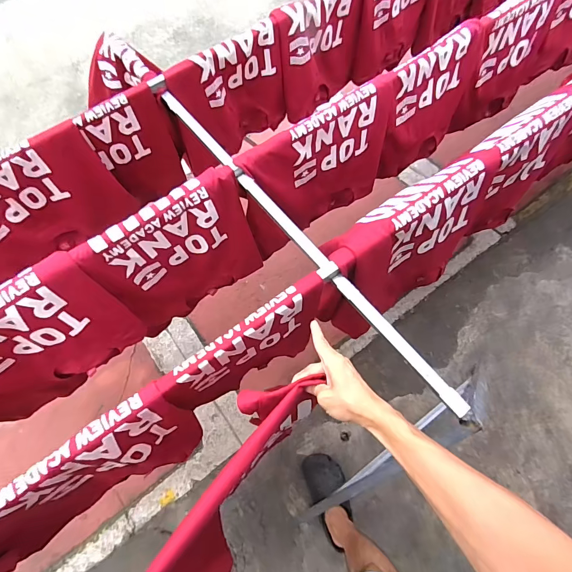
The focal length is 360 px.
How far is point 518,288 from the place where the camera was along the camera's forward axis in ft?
4.190

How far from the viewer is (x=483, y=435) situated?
3.676ft

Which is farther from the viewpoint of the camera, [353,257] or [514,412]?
[514,412]

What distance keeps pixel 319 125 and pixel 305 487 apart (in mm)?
1012

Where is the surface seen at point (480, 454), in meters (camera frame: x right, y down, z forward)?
(0.600, 0.520, 1.104)

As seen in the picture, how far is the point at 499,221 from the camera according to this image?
99.9 cm

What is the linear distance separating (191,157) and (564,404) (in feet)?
4.583

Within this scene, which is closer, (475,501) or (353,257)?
(475,501)

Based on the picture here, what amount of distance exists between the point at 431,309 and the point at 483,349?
0.209 meters

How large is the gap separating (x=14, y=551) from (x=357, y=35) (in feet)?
4.868

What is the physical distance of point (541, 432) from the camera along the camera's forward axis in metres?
1.135

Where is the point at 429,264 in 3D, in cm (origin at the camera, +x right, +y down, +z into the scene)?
(34.8, -5.3, 87.1)

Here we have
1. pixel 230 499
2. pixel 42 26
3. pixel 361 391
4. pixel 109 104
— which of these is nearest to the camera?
pixel 361 391

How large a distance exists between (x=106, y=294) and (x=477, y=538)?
713 mm

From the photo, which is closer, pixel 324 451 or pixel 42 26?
pixel 324 451

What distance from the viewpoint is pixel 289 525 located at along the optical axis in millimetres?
1064

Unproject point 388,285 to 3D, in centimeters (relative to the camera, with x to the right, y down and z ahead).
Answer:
(23.4, -0.1, 82.1)

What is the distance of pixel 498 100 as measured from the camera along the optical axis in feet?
3.784

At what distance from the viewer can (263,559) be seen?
1.039 m

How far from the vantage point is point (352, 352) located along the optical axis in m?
1.232

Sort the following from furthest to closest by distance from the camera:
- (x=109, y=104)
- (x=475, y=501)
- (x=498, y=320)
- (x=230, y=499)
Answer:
1. (x=498, y=320)
2. (x=230, y=499)
3. (x=109, y=104)
4. (x=475, y=501)

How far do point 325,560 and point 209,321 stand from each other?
831 mm

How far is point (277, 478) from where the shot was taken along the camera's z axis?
1.097 meters
